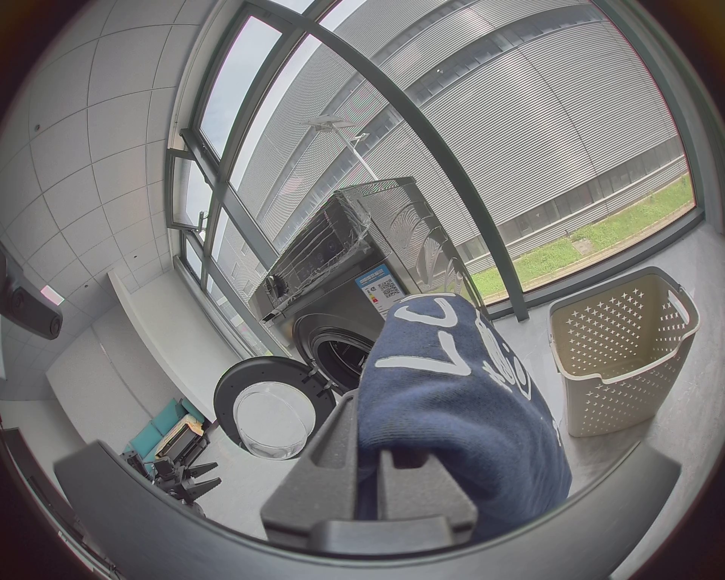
Range to the point at <489, 141>? The depth of the point at <489, 141> is 625 mm.
Guess how far the point at <237, 233> is from the lens. In camera coordinates, the point at <237, 233> has a depth of 1775 mm.
How much further from the camera does the point at <202, 277> appear to be than the point at <227, 417>? The additional distance from the camera to the point at <202, 277>, beyond the point at <227, 417>, is 2460 mm.
